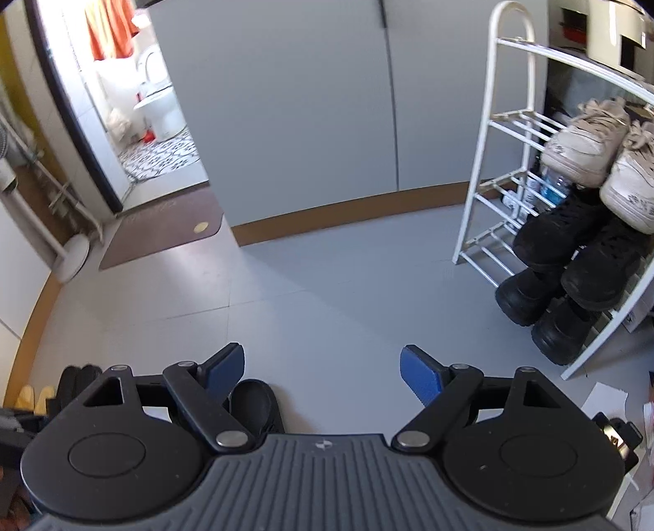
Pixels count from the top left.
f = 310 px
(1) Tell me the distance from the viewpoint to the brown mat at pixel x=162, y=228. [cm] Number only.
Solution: 111.2
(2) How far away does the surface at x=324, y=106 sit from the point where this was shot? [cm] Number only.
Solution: 64.7
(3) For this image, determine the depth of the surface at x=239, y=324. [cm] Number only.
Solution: 73.1
